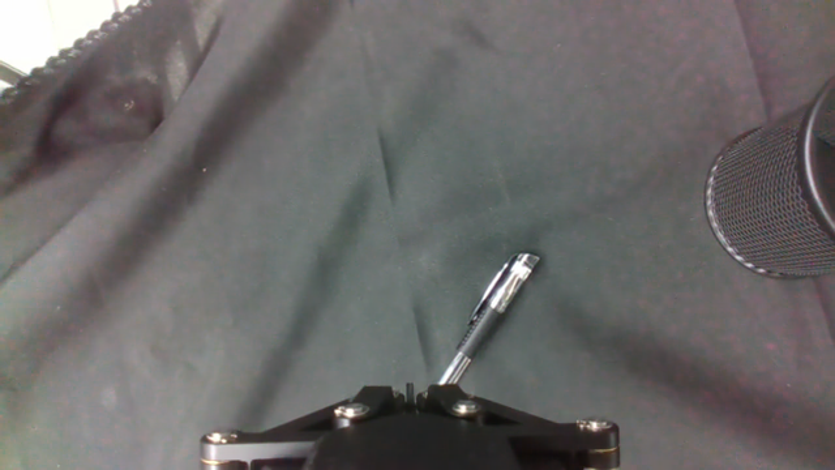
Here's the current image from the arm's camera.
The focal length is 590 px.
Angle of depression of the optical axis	83°
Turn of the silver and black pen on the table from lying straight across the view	56°
